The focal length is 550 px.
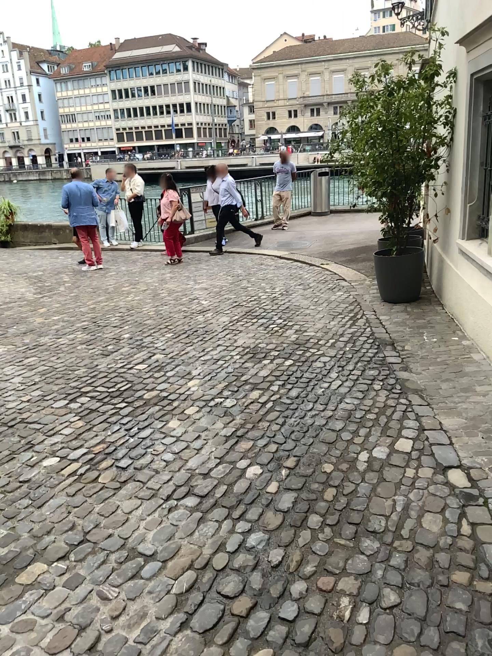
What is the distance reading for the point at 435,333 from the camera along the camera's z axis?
4.91 m

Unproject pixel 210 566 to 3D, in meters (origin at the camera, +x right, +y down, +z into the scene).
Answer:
(-0.14, 0.99, 2.21)

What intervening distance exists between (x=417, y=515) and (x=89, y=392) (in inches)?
97.6

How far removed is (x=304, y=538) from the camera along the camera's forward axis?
2350mm

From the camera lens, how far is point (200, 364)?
443 cm

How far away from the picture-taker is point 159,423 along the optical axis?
3.47 m

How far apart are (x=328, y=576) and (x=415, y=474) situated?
89 centimetres

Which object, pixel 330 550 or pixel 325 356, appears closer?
pixel 330 550

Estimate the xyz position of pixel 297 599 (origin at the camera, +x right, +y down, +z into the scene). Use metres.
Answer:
(0.19, 1.04, 2.03)

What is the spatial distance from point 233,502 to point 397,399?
1534 mm

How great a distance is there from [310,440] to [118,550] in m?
1.29

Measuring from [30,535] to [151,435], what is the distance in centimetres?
99

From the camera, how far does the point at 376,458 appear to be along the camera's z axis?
2955 millimetres

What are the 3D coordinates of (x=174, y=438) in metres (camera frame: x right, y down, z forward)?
(-0.42, 0.70, 3.27)

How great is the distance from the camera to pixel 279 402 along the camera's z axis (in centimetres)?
369

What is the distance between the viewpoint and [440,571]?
2131 mm

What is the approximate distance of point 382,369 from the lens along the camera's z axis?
420cm

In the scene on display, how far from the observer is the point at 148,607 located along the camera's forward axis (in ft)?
6.62

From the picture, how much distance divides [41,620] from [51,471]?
1070 millimetres
